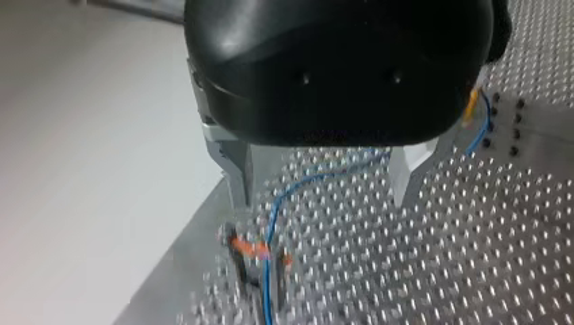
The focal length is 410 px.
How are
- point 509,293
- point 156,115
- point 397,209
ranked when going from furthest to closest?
1. point 156,115
2. point 397,209
3. point 509,293

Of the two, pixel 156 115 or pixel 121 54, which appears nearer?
pixel 156 115

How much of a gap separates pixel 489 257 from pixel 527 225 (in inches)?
2.37

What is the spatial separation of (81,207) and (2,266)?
89 mm

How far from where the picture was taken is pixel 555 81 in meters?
0.557

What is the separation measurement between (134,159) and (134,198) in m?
0.067

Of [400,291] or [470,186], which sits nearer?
[400,291]

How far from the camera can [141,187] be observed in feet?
1.510

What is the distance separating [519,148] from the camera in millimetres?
475

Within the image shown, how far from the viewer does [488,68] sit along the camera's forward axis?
1.897 feet

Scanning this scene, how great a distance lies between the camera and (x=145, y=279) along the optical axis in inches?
14.54

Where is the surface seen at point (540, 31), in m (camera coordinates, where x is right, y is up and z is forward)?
(0.387, 0.223, 0.639)

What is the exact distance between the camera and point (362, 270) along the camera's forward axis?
37.5 cm

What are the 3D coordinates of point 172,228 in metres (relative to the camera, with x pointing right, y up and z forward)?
(-0.120, -0.053, 0.416)

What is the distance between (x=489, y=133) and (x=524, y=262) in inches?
6.87

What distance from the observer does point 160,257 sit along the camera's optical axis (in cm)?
39.0

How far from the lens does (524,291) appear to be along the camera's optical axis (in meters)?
0.359

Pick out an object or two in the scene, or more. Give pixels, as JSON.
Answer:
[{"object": "blue cable", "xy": [268, 290]}, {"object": "clip", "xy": [261, 260]}]
